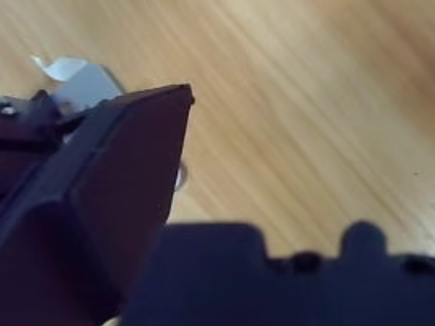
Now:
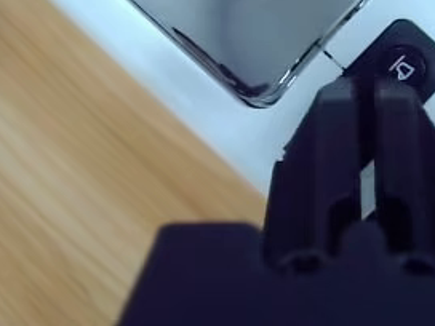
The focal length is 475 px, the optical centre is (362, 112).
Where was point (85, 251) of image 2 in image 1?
[273, 60]
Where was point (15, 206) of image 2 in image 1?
[205, 8]
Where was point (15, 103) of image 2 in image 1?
out of view
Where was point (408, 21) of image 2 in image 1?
out of view
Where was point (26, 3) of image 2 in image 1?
out of view
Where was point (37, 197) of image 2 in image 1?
[231, 0]
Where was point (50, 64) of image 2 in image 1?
out of view
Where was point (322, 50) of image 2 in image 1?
out of view
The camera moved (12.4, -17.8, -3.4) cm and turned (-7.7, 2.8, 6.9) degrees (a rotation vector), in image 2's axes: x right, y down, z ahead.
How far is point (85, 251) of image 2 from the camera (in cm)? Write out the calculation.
Match in image 1: (273, 60)
Lens distortion: small
With the camera's turn undone = (273, 60) rotated by (7.7, -2.8, -6.9) degrees = (237, 6)
Parallax in y = 6 − 251 = -245 px
Pixels from centre = 6 − 112 = -106 px
Depth = (focal length × move down − pixels from centre × move ahead) ÷ parallax = (475 × (-17.8) − (-106) × (-3.4)) ÷ (-245) = (-8455 − 360.4) ÷ (-245) = -8815.4 ÷ (-245) = 36.0 cm
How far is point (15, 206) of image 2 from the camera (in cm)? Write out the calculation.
Match in image 1: (205, 8)
Lens distortion: small
With the camera's turn undone = (205, 8) rotated by (7.7, -2.8, -6.9) degrees = (156, -41)
Parallax in y = -41 − 206 = -247 px
Pixels from centre = -41 − 112 = -153 px
Depth = (focal length × move down − pixels from centre × move ahead) ÷ parallax = (475 × (-17.8) − (-153) × (-3.4)) ÷ (-247) = (-8455 − 520.2) ÷ (-247) = -8975.2 ÷ (-247) = 36.3 cm
